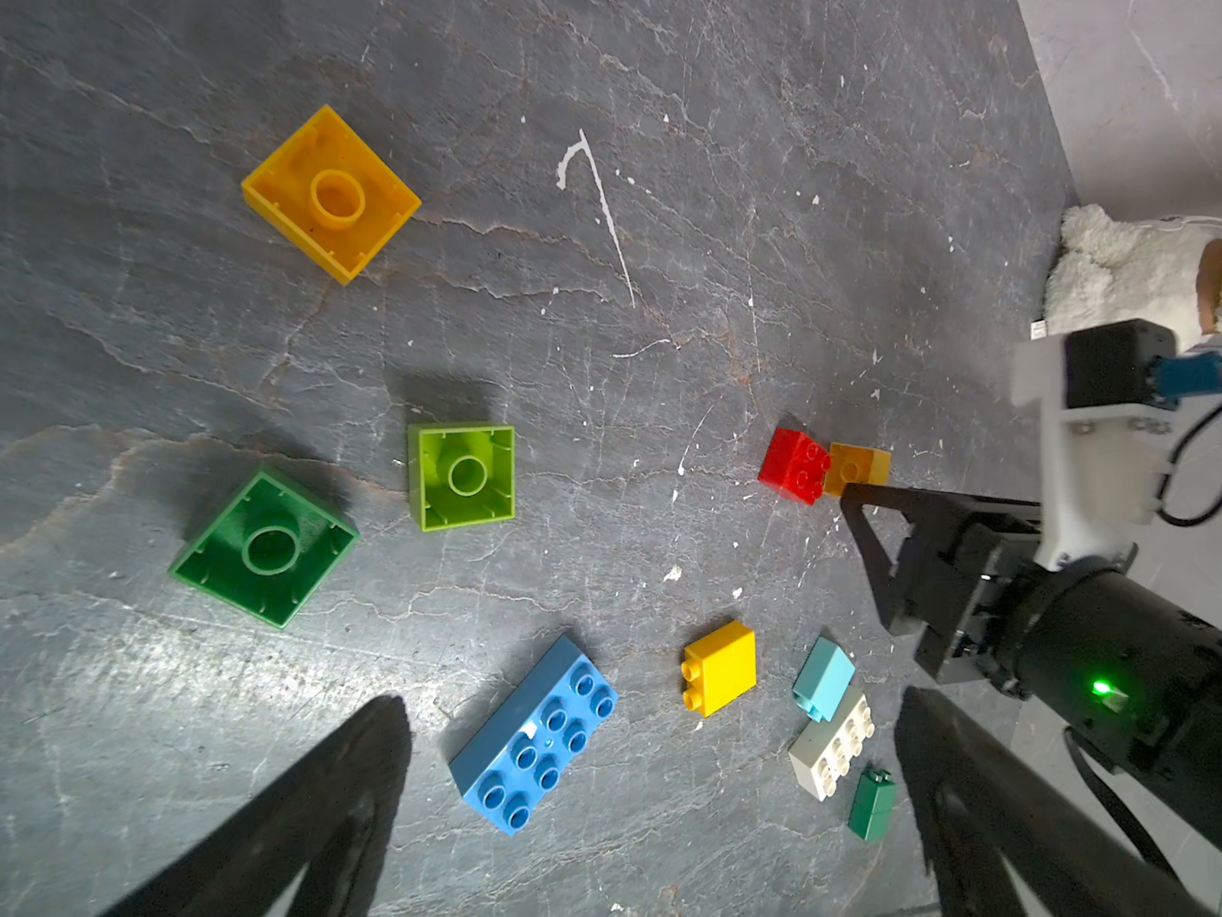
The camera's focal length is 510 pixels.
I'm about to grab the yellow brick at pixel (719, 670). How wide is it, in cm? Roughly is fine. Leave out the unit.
4
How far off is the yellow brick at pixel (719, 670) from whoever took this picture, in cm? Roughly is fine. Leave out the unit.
27
